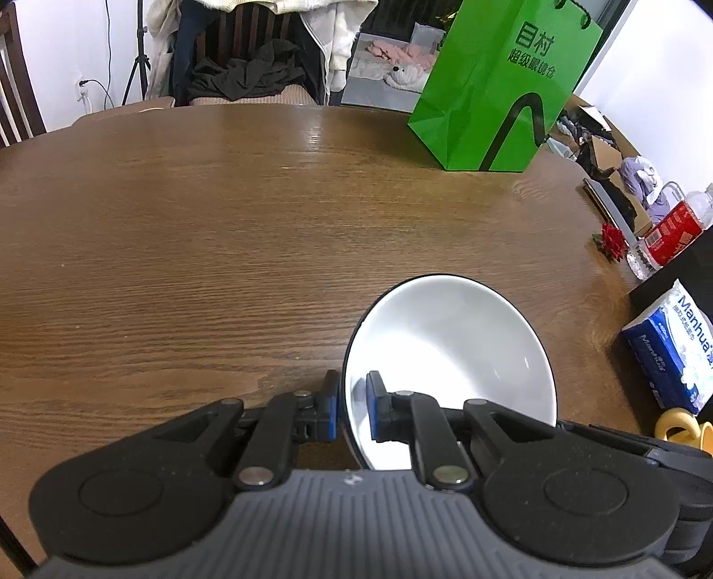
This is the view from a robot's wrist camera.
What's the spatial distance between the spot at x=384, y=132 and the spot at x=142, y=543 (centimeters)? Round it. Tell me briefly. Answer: I'd say 44 centimeters.
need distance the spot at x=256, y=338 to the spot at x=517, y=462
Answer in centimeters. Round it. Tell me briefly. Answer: 19 centimeters
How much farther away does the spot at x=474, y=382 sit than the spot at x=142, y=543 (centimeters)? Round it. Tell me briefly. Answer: Roughly 15 centimeters farther from the camera.
